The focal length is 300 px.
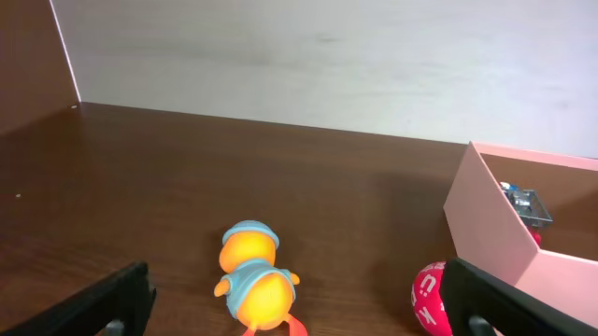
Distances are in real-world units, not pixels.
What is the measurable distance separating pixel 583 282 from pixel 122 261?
0.40 m

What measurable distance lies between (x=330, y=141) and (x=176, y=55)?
14.73 inches

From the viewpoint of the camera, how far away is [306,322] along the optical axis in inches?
10.61

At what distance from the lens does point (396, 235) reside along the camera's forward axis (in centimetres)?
37.6

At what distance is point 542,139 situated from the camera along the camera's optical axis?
2.002 feet

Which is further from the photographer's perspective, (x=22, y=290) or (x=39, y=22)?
(x=39, y=22)

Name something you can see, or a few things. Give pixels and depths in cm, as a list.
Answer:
- orange-and-blue toy duck (253, 281): 24.4 cm

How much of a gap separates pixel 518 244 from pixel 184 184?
0.40m

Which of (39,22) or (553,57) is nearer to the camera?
(553,57)

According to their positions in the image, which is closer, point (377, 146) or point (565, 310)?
point (565, 310)

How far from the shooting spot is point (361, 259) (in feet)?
1.11

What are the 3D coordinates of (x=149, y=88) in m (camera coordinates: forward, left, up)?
(0.685, 0.344, 0.183)

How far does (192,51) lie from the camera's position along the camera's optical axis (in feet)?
2.07

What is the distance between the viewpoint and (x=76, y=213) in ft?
1.24

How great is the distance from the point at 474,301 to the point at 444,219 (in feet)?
1.19

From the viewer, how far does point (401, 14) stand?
0.54 m

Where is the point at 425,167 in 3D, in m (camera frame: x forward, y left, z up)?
(0.535, -0.221, 0.002)

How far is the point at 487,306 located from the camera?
73mm
